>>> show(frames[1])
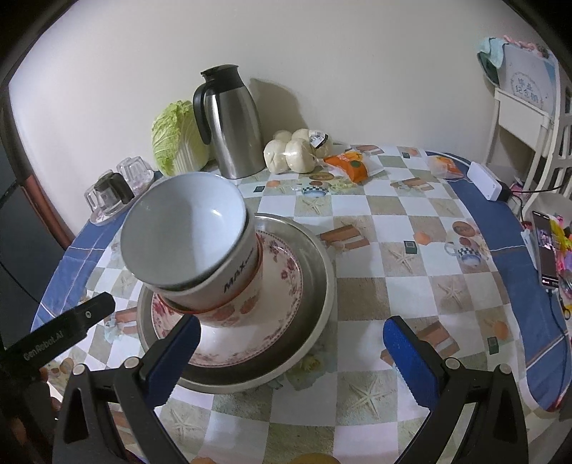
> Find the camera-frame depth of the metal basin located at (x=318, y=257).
9.4 in
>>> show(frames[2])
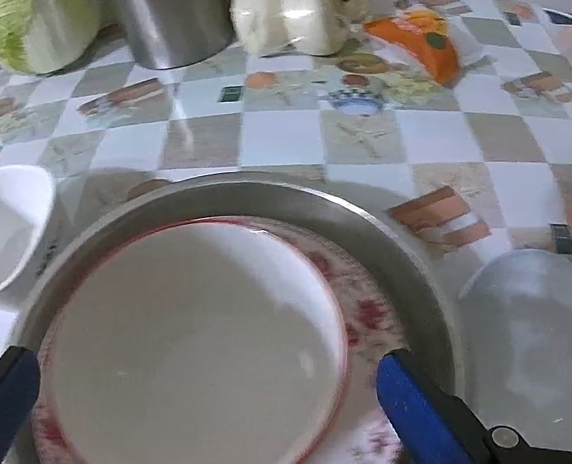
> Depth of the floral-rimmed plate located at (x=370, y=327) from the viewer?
7.6 in
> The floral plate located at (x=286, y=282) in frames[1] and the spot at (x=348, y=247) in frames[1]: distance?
4.9 in
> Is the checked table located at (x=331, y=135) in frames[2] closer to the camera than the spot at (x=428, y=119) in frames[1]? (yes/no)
Yes
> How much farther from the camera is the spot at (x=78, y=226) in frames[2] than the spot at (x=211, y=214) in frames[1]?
4.2 in
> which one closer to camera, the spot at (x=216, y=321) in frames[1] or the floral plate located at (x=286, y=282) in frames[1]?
The spot at (x=216, y=321) in frames[1]
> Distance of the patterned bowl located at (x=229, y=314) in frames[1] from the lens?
7.0 in
